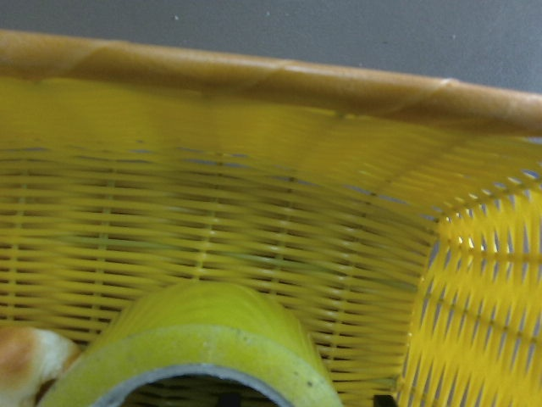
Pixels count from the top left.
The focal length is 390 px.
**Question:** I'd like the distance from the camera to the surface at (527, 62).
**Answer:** 17.0 cm

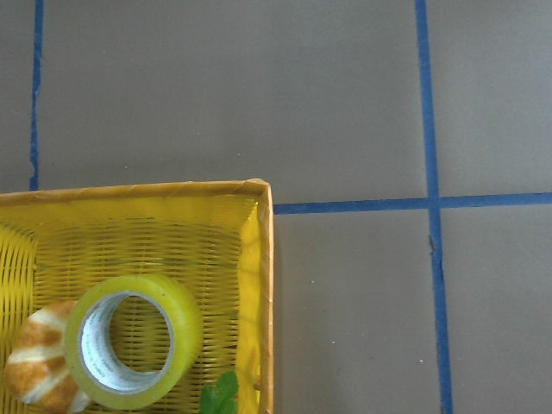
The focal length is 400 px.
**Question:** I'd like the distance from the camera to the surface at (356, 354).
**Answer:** 36.5 cm

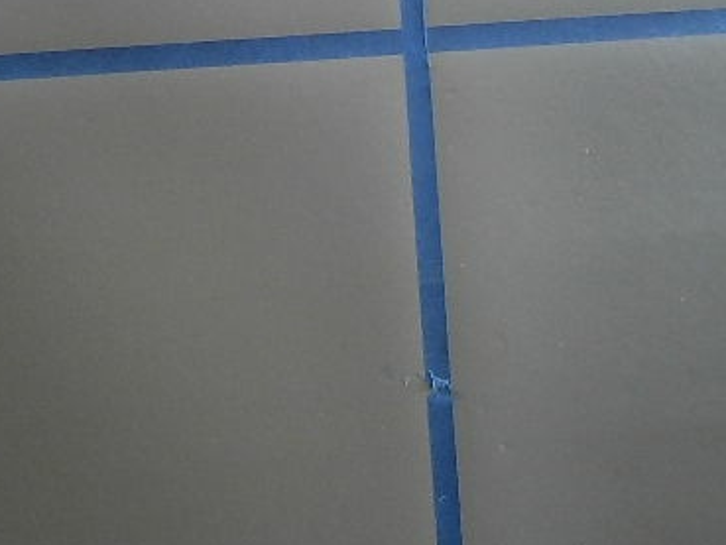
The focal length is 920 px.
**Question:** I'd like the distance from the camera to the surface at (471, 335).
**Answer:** 36.4 cm

